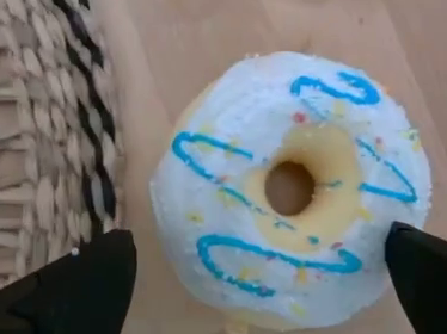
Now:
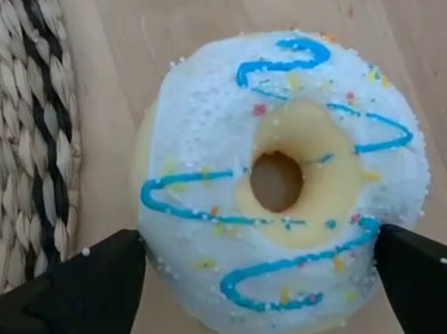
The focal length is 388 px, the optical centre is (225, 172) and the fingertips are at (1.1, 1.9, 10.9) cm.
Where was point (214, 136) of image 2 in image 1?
[253, 122]
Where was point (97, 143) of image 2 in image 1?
[138, 143]
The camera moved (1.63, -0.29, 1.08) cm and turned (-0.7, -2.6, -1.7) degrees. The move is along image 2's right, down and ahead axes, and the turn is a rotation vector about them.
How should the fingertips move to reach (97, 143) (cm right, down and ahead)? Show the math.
Match in image 1: (138, 143)
Lens distortion: small
Without the rotation = (138, 143) rotated by (0.7, 2.6, 1.7) degrees = (157, 136)
Disparity in x = 157 - 97 = 60 px
Pixels from centre = 157 - 225 = -68 px
Depth = (focal length × move right - pixels from centre × move ahead) / disparity = (388 × 1.63 - (-68) × 1.08) / 60 = (632.44 - (-73.44)) / 60 = 705.88 / 60 = 11.8 cm
Right of the camera = (x - centre x) × depth / focal length = (97 - 225) × 11.8 / 388 = -3.9 cm
Down from the camera = (y - centre y) × depth / focal length = (143 - 172) × 11.8 / 388 = -0.9 cm
From the fingertips = (right, down, depth) - fingertips = (-3.9, -0.9, 11.8) - (1.1, 1.9, 10.9) = (-5.0, -2.8, 0.9) cm
Between the fingers? no
